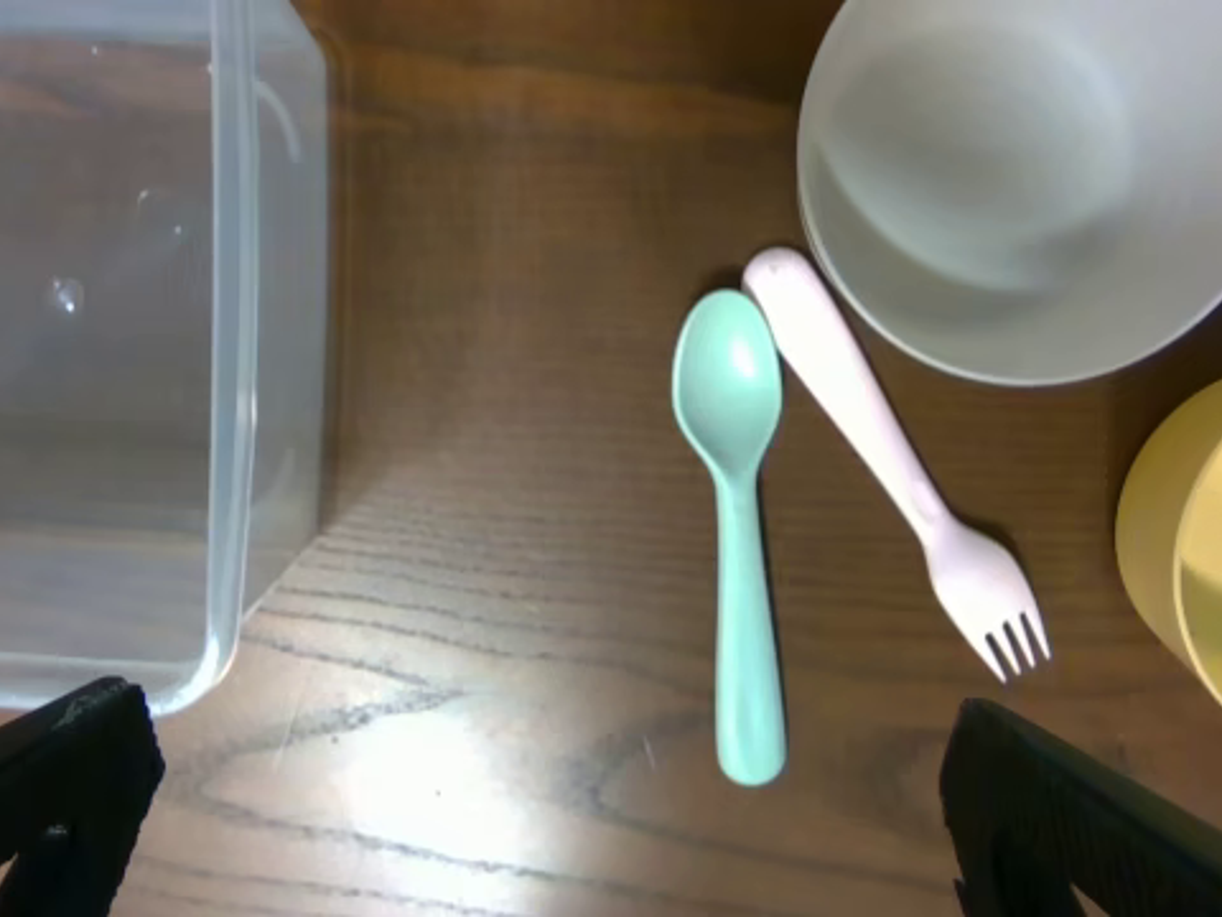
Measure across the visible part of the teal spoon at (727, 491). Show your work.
Actual size ≈ 15.9 cm
Edge pixels: (725, 291), (732, 778)
Size in the image = √((732 - 725)² + (778 - 291)²) = 487 px
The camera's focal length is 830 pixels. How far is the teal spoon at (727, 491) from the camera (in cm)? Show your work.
Depth = focal length × actual size / size in the image = 830 × 15.9 / 487 = 27.1 cm
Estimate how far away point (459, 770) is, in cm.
28.3
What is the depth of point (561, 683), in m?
0.28
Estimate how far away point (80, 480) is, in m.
0.28
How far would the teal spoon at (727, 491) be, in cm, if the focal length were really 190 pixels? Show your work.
Depth = focal length × actual size / size in the image = 190 × 15.9 / 487 = 6.2 cm
